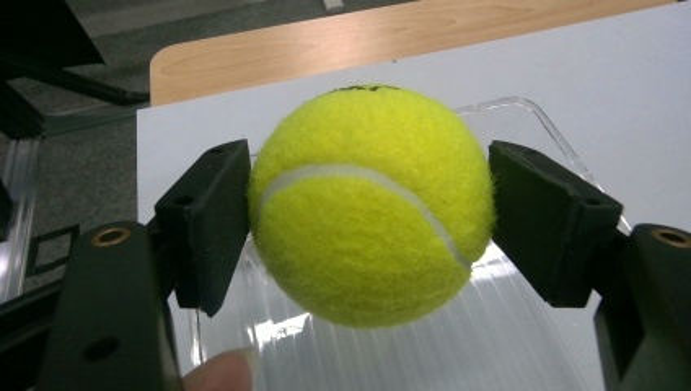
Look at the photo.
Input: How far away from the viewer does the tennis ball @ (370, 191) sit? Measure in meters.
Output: 0.065 meters
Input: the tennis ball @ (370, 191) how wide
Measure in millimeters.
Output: 54 millimeters
